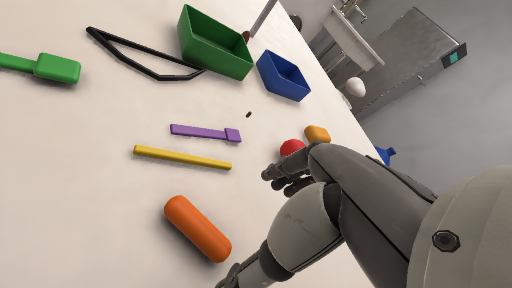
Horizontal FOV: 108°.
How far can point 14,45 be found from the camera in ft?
0.691

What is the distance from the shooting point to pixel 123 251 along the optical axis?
0.572ft

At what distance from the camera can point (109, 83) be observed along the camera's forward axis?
25.4cm

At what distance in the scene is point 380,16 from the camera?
2959 mm

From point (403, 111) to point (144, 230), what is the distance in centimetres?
332.4

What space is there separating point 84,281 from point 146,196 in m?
0.080

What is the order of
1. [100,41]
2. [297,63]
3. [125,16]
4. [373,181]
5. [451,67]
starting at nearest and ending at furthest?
1. [373,181]
2. [100,41]
3. [125,16]
4. [297,63]
5. [451,67]

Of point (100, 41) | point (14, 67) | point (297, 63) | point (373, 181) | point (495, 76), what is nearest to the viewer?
point (373, 181)

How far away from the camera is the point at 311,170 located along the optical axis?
98mm

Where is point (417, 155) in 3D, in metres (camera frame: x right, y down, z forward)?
(2.135, 0.152, 2.486)

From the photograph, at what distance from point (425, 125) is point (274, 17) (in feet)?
8.416

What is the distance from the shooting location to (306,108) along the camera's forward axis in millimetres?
627

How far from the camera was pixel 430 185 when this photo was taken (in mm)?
2368

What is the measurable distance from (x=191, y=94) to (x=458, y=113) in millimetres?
3165

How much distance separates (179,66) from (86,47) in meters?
0.132

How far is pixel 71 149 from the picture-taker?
19.2 centimetres

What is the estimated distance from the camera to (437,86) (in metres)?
2.391

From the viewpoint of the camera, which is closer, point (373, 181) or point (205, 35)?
point (373, 181)

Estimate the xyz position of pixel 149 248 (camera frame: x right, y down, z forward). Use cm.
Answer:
(-10.6, 10.4, 18.7)

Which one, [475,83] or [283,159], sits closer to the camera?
[283,159]

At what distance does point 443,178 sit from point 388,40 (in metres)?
1.883

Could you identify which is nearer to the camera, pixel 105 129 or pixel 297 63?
pixel 105 129

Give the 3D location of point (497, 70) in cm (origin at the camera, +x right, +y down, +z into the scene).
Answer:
(261.5, -79.6, 203.6)
